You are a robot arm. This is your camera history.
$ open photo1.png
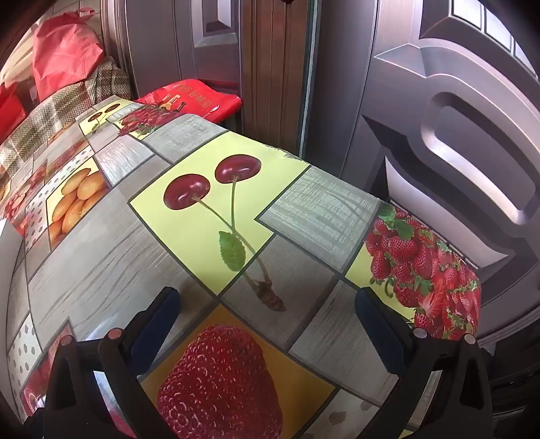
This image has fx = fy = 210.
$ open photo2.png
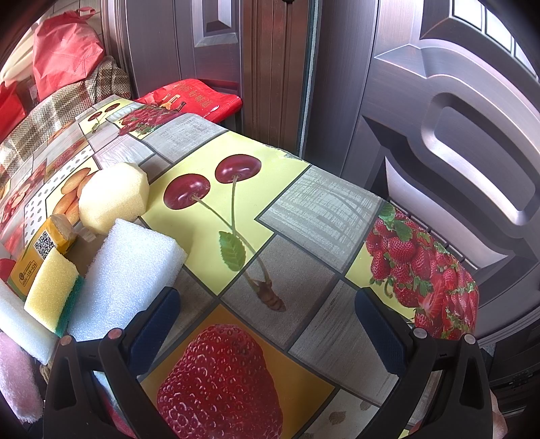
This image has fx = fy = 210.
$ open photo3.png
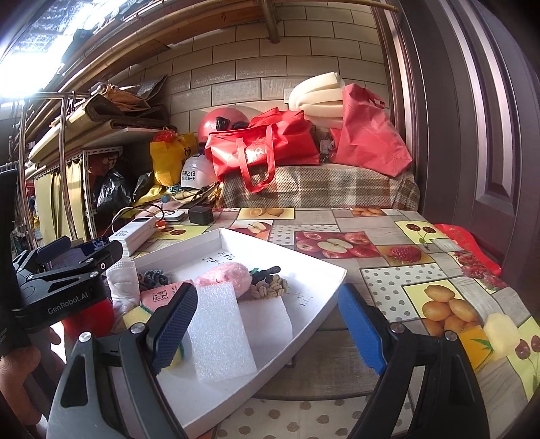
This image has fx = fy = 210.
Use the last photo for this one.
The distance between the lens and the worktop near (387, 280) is 0.272 metres.
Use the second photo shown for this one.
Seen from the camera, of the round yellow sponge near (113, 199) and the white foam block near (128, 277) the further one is the round yellow sponge.
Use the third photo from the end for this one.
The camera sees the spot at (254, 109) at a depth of 0.315 metres.
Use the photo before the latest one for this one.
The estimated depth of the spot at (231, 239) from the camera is 0.131 metres.
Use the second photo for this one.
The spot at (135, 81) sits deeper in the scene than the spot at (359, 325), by 0.354 metres.
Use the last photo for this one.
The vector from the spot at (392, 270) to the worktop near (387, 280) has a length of 0.031 metres.
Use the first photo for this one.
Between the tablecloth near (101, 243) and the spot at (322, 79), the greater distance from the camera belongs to the spot at (322, 79).
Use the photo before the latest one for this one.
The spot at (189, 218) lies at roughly 0.141 metres from the camera.
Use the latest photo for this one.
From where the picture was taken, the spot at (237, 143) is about 0.701 metres away.
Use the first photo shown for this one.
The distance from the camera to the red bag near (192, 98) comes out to 0.502 metres.
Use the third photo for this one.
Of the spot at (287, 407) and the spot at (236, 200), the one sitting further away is the spot at (236, 200).
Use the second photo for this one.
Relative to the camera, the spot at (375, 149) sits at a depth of 0.348 metres.
